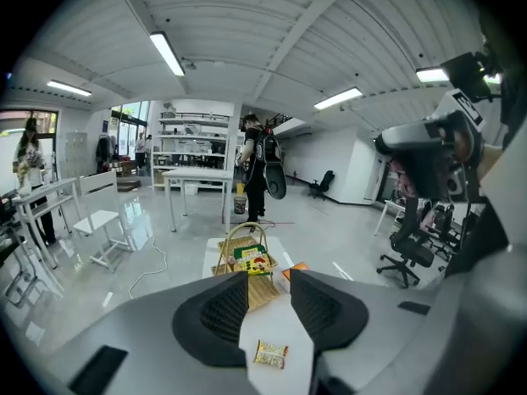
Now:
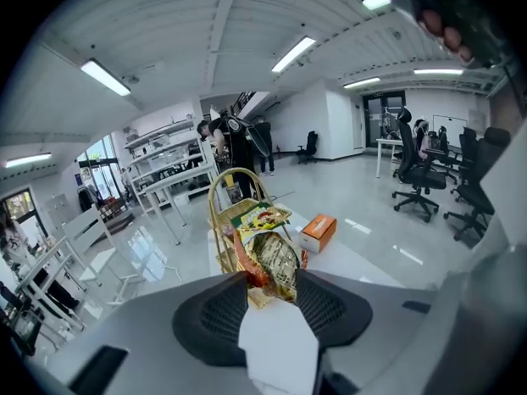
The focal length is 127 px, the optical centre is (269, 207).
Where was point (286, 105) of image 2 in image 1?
[316, 138]
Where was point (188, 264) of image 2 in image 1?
[177, 254]
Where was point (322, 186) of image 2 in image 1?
[321, 226]
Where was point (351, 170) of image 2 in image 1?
[353, 219]
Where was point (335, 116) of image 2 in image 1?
[357, 164]
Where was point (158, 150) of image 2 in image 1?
[188, 136]
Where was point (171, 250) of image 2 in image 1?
[165, 234]
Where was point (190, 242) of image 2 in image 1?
[184, 234]
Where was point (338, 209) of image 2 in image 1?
[326, 254]
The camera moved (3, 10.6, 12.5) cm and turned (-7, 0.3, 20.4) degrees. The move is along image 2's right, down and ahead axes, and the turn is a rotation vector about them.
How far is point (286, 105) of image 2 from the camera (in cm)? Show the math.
Match in image 1: (316, 138)
Lens distortion: too large to triangulate
Estimated depth ≈ 429.7 cm
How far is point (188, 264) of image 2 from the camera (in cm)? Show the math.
Match in image 1: (177, 254)
Lens distortion: too large to triangulate
Estimated depth ≈ 104.6 cm
